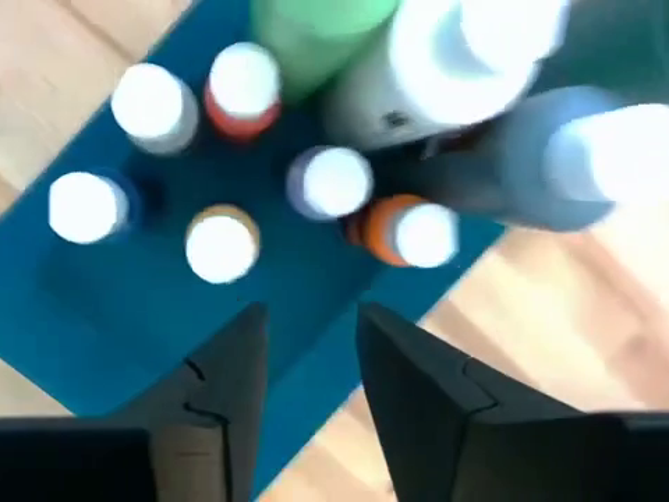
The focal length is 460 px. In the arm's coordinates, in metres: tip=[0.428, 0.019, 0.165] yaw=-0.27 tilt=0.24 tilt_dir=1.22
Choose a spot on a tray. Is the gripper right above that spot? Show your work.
Tray: pixel (91, 314)
Where the gripper would land: (291, 242)
Offset right in the picture ≈ -0.125 m
Offset up in the picture ≈ -0.045 m
Picture right, in the arm's axes = (cos(yaw), sin(yaw)) = (cos(-0.27), sin(-0.27)) = (0.964, -0.267)
Picture up, in the arm's axes = (-sin(yaw), cos(yaw)) = (0.267, 0.964)
Move = offset right * picture right + offset up * picture up = -0.125 * (0.964, -0.267) + (-0.045) * (0.267, 0.964) = (-0.133, -0.010) m
Goal = tip + move = (0.428, 0.019) + (-0.133, -0.010) = (0.295, 0.009) m
Length of the move = sqrt((-0.133)^2 + (-0.010)^2) = 0.133 m
Lined up (within 0.02 m)? 0.133 >= 0.02, so no
